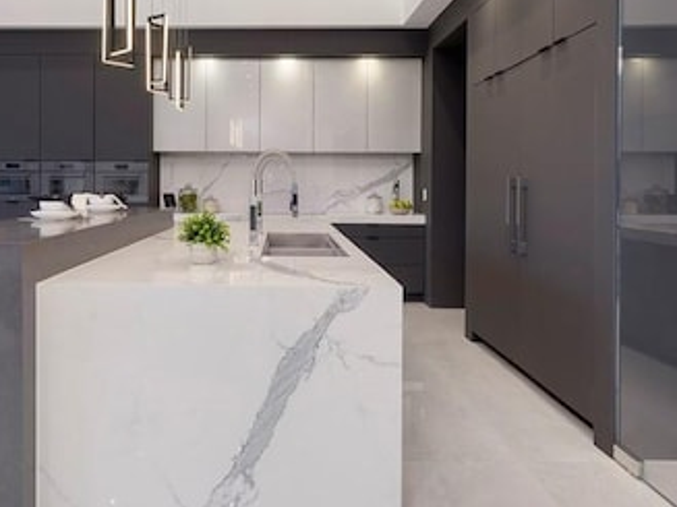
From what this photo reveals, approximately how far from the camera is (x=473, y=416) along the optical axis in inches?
131

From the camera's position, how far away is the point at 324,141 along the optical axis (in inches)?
230

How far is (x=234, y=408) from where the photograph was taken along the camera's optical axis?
1.94 meters

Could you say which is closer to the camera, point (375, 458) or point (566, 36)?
point (375, 458)

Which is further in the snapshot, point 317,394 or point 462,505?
point 462,505

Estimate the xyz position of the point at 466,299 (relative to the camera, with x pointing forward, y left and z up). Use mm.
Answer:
(4983, -1012, -343)

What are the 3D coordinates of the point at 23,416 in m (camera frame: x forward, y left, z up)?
(1.76, 1.00, -0.51)

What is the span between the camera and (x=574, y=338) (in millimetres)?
3272

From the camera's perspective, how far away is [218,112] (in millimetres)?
5637

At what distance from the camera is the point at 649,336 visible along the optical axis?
9.06 feet

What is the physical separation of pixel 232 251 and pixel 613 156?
72.1 inches

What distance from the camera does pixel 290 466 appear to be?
1980 millimetres

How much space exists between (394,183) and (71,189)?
3371 millimetres

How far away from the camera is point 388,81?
5.87 meters

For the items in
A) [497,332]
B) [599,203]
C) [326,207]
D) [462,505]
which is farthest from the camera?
[326,207]

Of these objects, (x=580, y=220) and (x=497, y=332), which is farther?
(x=497, y=332)

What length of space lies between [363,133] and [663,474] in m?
4.00

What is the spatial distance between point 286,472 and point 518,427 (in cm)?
167

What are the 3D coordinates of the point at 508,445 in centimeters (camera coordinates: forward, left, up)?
(301, -78, -90)

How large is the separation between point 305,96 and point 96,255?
380 cm

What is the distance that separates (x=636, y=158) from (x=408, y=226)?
321 cm

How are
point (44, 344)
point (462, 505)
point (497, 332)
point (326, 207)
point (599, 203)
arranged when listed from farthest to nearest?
point (326, 207)
point (497, 332)
point (599, 203)
point (462, 505)
point (44, 344)

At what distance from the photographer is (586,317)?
10.3ft
